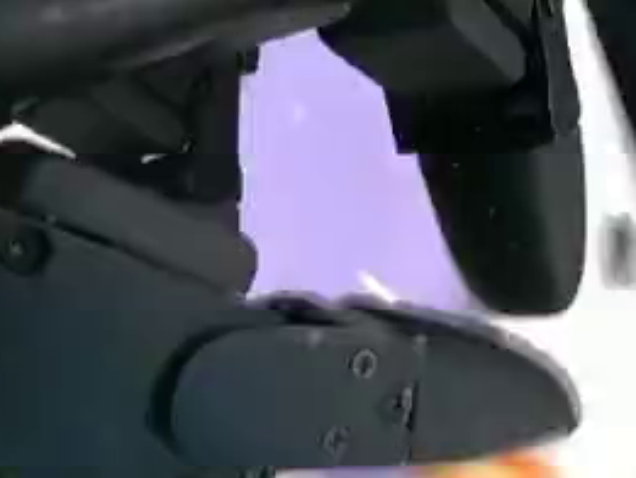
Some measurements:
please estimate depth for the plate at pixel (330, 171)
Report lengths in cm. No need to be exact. 39 cm
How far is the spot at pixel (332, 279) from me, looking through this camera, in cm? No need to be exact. 39 cm
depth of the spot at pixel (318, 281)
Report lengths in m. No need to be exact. 0.38 m
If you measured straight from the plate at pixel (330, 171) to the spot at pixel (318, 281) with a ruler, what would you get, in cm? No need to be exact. 5 cm
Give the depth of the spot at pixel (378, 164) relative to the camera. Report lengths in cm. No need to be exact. 43 cm
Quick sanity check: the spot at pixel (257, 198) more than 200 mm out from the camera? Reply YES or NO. YES
